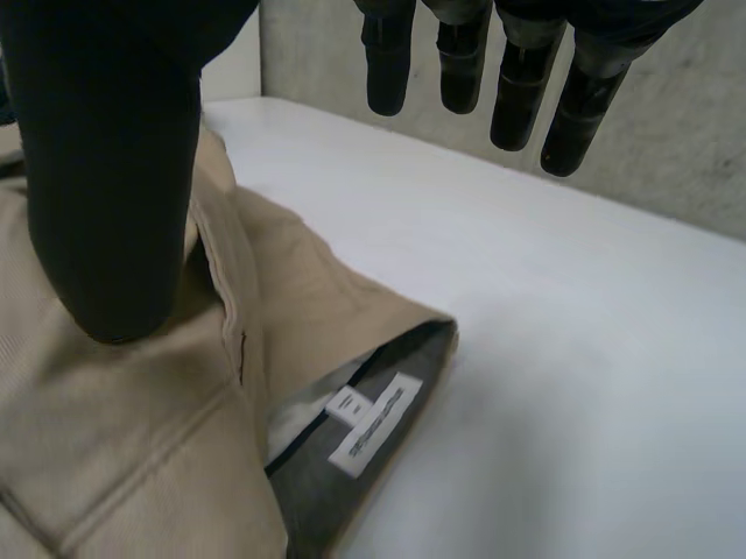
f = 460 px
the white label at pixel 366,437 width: 16 millimetres
